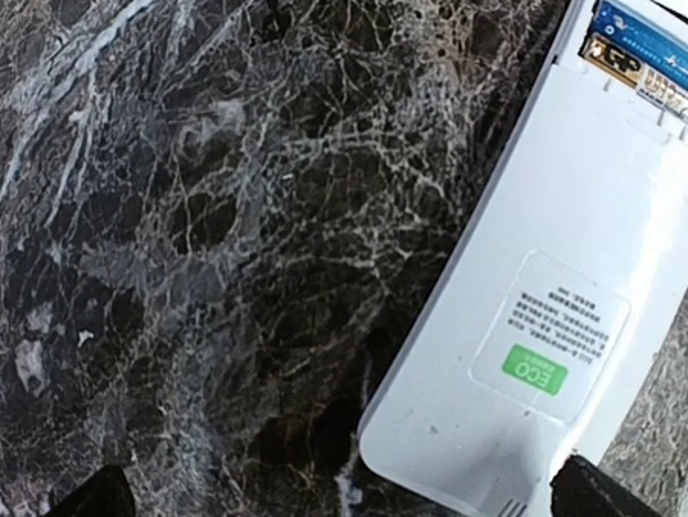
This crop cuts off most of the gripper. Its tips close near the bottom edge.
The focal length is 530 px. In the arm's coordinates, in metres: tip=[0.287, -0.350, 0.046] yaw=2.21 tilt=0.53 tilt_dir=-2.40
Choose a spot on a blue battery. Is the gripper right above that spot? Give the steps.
Blue battery: at (615, 25)
Where the gripper would land: (352, 447)
Gap right in the image ≈ 0.070 m
Gap up in the image ≈ 0.104 m
Image right, in the arm's axes = (cos(yaw), sin(yaw)) = (cos(2.21), sin(2.21)) = (-0.597, 0.803)
Image up, in the arm's axes = (-sin(yaw), cos(yaw)) = (-0.803, -0.597)
Move = gap right × image right + gap up × image up = 0.070 × (-0.597, 0.803) + 0.104 × (-0.803, -0.597) = (-0.125, -0.006) m
New position = tip + move = (0.287, -0.350) + (-0.125, -0.006) = (0.162, -0.356) m
Length of the move = √((-0.125)² + (-0.006)²) = 0.125 m
Lined up (within 0.02 m)? 0.125 ≥ 0.02, so no
